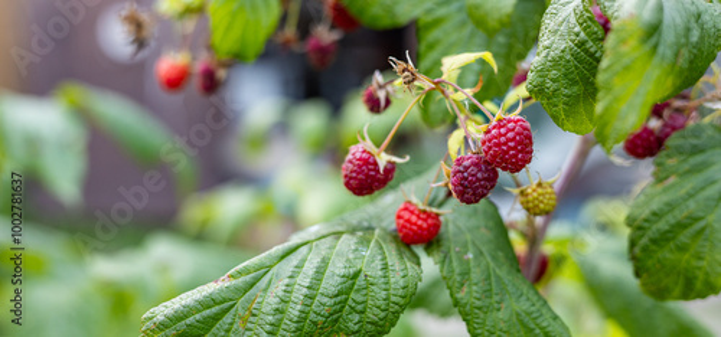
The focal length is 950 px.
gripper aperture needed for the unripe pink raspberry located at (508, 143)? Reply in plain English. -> The physical width of the unripe pink raspberry located at (508, 143) comes out to 0.7 inches.
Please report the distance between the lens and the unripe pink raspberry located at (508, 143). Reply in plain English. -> The range from the camera to the unripe pink raspberry located at (508, 143) is 11.8 inches.
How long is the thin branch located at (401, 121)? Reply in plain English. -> The real-world length of the thin branch located at (401, 121) comes to approximately 1.1 inches.
